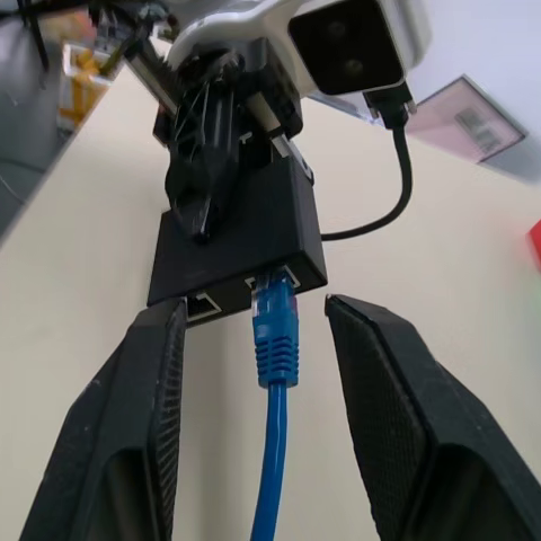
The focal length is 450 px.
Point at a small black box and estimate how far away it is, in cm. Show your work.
Location: (269, 230)
Edge pixels: (153, 268), (317, 217)
Size in the image = sqrt((317 - 153)**2 + (268 - 217)**2) = 172 px
Real size ~ 5.8 cm
Distance from the camera = focal length * real size / size in the image = 450 * 5.8 / 172 = 15.2 cm
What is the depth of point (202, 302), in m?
0.145
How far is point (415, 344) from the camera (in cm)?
7.3
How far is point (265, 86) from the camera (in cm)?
16.6
